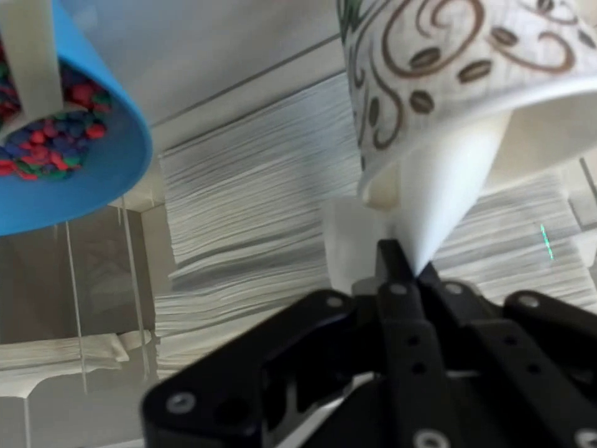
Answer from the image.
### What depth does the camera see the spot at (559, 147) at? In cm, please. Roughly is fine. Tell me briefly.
Along the camera's viewing axis, the spot at (559, 147) is 16 centimetres out.

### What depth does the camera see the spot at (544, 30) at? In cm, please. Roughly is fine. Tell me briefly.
Along the camera's viewing axis, the spot at (544, 30) is 12 centimetres out.

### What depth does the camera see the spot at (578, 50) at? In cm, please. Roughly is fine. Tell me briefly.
Along the camera's viewing axis, the spot at (578, 50) is 11 centimetres out.

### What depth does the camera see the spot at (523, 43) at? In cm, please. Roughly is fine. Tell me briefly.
Along the camera's viewing axis, the spot at (523, 43) is 11 centimetres out.

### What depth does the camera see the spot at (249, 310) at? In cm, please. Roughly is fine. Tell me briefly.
Along the camera's viewing axis, the spot at (249, 310) is 26 centimetres out.

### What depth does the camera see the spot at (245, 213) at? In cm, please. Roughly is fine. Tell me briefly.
Along the camera's viewing axis, the spot at (245, 213) is 29 centimetres out.

